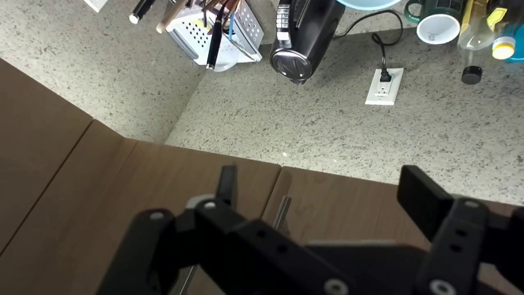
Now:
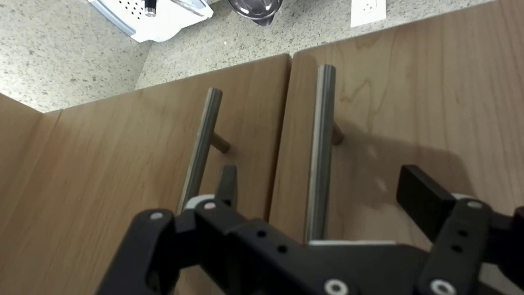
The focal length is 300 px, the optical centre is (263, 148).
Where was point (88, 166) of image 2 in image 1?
[149, 193]
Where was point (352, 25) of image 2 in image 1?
[366, 102]
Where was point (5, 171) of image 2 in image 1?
[95, 175]
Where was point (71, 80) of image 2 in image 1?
[142, 93]
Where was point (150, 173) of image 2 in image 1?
hidden
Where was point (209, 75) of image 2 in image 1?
[233, 159]
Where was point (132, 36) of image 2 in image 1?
[194, 59]
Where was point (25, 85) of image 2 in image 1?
[110, 95]
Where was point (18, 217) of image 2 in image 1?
[100, 211]
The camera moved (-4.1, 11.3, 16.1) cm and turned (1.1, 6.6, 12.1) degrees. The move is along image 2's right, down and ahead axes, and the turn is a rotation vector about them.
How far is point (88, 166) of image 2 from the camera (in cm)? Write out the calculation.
In image 1: (149, 193)
Lens distortion: small
Without the rotation = (149, 193) rotated by (-1.1, -6.6, -12.1) degrees = (121, 229)
Parallax in y = 229 - 166 = 63 px
Pixels from centre = 229 - 148 = 81 px
Depth = (focal length * move down - pixels from centre * move ahead) / parallax = (300 * 11.3 - 81 * 16.1) / 63 = (3390 - 1304.1) / 63 = 2085.9 / 63 = 33.1 cm
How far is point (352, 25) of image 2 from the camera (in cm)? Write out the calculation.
In image 1: (366, 102)
Lens distortion: small
Without the rotation = (366, 102) rotated by (-1.1, -6.6, -12.1) degrees = (318, 93)
Parallax in y = 93 - 25 = 68 px
Pixels from centre = 93 - 148 = -55 px
Depth = (focal length * move down - pixels from centre * move ahead) / parallax = (300 * 11.3 - (-55) * 16.1) / 68 = (3390 - (-885.5)) / 68 = 4275.5 / 68 = 62.9 cm
